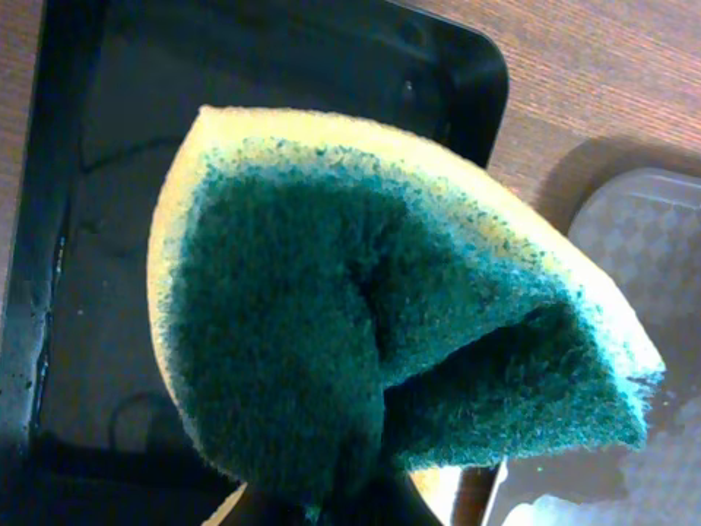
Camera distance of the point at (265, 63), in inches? 8.9 inches
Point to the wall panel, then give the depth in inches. Not found
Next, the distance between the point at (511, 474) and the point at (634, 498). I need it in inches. 4.3 inches
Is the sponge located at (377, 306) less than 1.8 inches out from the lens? No
